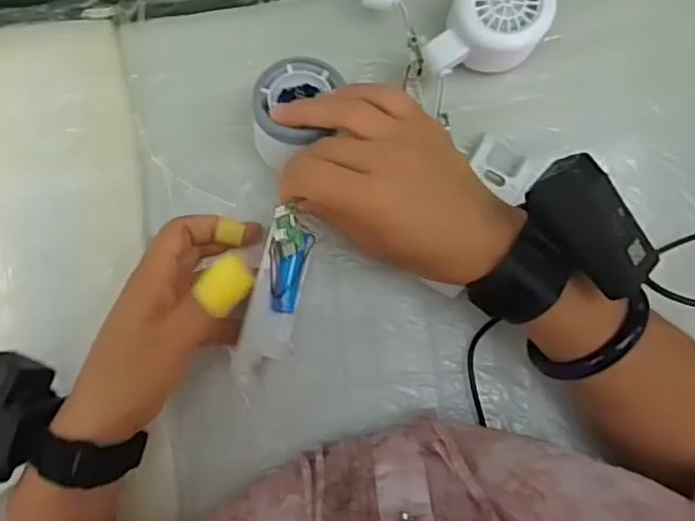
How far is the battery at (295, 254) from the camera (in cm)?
36.8
